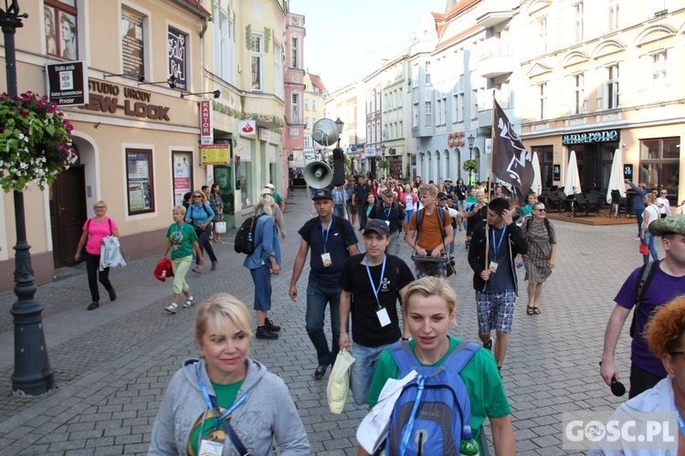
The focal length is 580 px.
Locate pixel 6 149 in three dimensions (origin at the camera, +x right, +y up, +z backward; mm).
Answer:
(-3060, 720, -5305)

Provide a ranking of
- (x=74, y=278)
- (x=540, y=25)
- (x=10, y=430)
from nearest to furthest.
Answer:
(x=10, y=430) < (x=74, y=278) < (x=540, y=25)

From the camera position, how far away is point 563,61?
31.4 meters

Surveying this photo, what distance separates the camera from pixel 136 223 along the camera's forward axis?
14.4 meters

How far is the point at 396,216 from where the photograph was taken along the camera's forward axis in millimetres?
11422

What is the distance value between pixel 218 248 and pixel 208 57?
6.28 metres

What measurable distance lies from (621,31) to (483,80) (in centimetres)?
1512

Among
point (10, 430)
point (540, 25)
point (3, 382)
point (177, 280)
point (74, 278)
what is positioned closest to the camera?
point (10, 430)

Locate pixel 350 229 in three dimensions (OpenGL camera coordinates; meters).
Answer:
(0.08, -0.01, -6.16)

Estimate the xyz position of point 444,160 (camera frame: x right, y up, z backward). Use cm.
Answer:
(876, 585, -5003)

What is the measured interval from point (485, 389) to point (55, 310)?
27.3 ft

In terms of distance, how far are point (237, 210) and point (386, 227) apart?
1803cm

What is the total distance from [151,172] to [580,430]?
42.1 ft

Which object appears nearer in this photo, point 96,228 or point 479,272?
point 479,272

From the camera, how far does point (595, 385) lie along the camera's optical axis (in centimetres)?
576

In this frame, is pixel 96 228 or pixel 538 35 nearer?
pixel 96 228

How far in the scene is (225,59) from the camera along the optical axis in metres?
21.3

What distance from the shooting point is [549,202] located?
28.7m

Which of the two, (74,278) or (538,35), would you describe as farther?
(538,35)

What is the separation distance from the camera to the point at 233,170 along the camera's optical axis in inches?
850

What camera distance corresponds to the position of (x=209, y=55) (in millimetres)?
18625

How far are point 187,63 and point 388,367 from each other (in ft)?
52.5

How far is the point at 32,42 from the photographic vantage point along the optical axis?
10.8m
